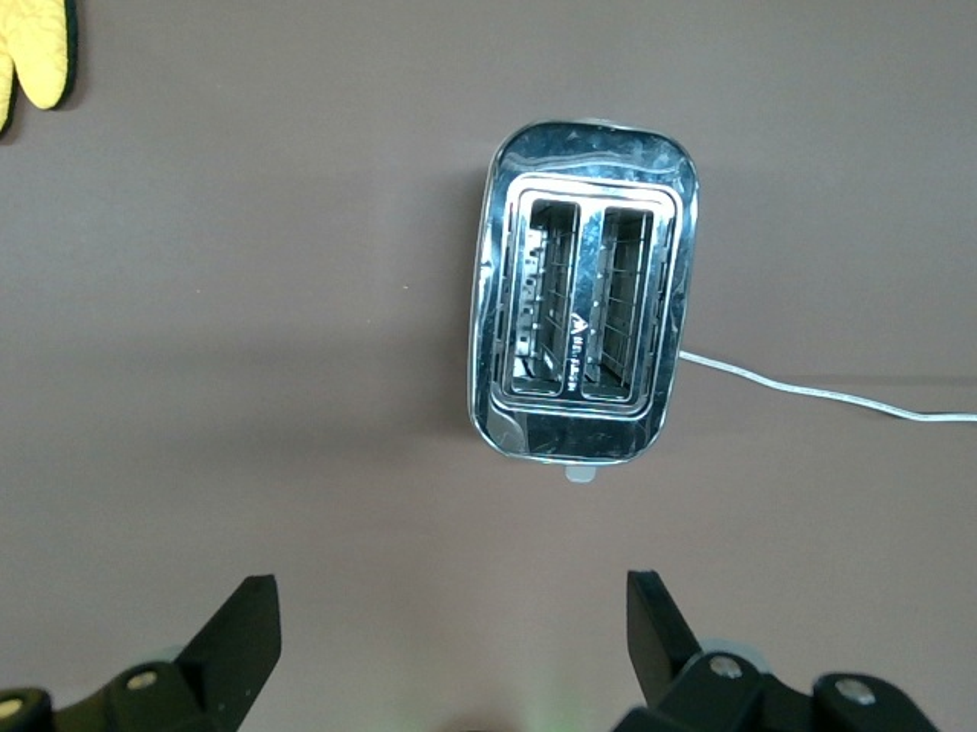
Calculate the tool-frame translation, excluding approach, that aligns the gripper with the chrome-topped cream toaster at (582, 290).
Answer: right by 7.8 cm, up by 8.5 cm
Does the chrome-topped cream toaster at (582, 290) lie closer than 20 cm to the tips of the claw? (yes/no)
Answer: no
